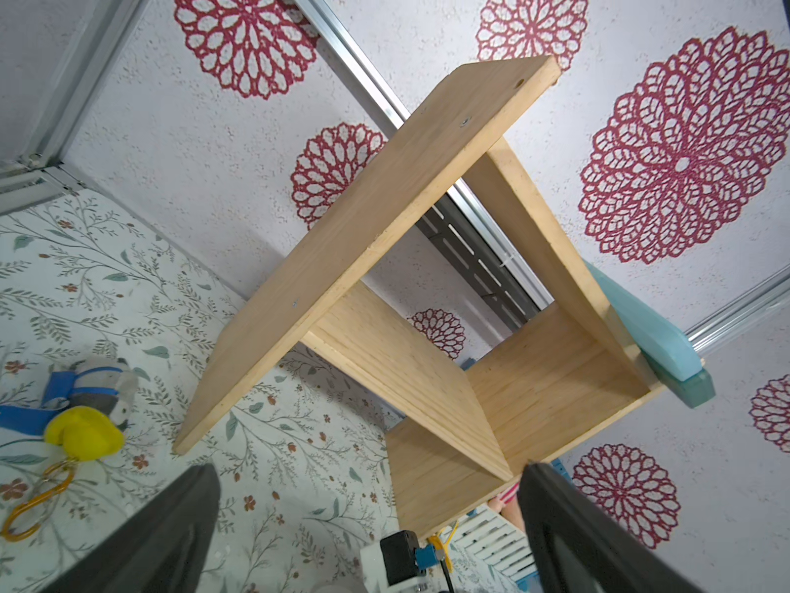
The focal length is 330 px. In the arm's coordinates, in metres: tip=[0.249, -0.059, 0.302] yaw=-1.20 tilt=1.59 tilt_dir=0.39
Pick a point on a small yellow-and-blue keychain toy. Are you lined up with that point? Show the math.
Small yellow-and-blue keychain toy: at (83, 431)
Going straight down, the gripper lands: below the image
Gap right in the image: about -0.077 m
Gap up in the image: about 0.146 m
Image right, in the arm's axes = (cos(yaw), sin(yaw)) = (cos(-1.20), sin(-1.20)) = (0.362, -0.932)
Image up, in the arm's axes = (-sin(yaw), cos(yaw)) = (0.932, 0.362)
Move = gap right * image right + gap up * image up = -0.077 * (0.362, -0.932) + 0.146 * (0.932, 0.362) = (0.108, 0.125) m
Target = tip + move = (0.249, -0.059) + (0.108, 0.125) = (0.357, 0.066) m
Distance to move = sqrt(0.108^2 + 0.125^2) = 0.165 m
Lined up (within 0.02 m)? 0.165 >= 0.02, so no
